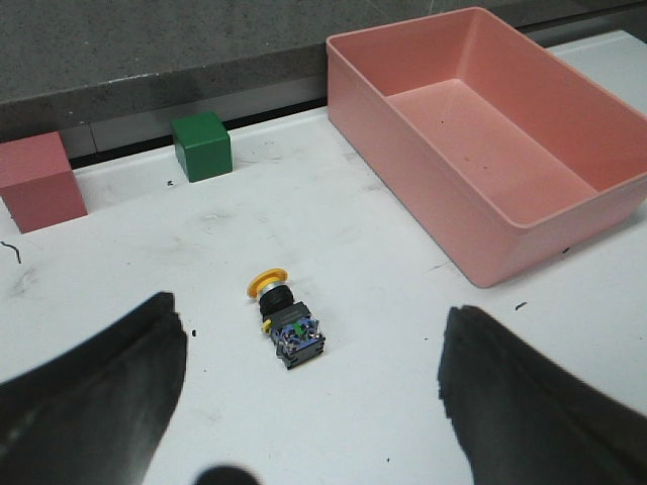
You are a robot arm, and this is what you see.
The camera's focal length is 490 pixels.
Question: Give me the range from the camera to the spot at pixel 321,411.
Answer: about 14.8 in

Question: In this picture, how far from the camera is the spot at pixel 474,19?
Answer: about 25.5 in

Question: I want to know how far the spot at pixel 575,22 is from the camera.
Answer: about 31.6 in

Question: The spot at pixel 176,381 — depth?
Answer: about 4.1 in

Question: Compute the depth of the spot at pixel 284,334 in camera coordinates.
Answer: about 15.2 in

Question: From this vantage point, how far off is the spot at pixel 408,228?
Answer: about 20.0 in

Question: Measure how far the spot at pixel 176,381 and the spot at pixel 284,334 are from each other.
Answer: about 11.3 in

Question: Say the depth of the spot at pixel 53,438.
Answer: about 2.6 in

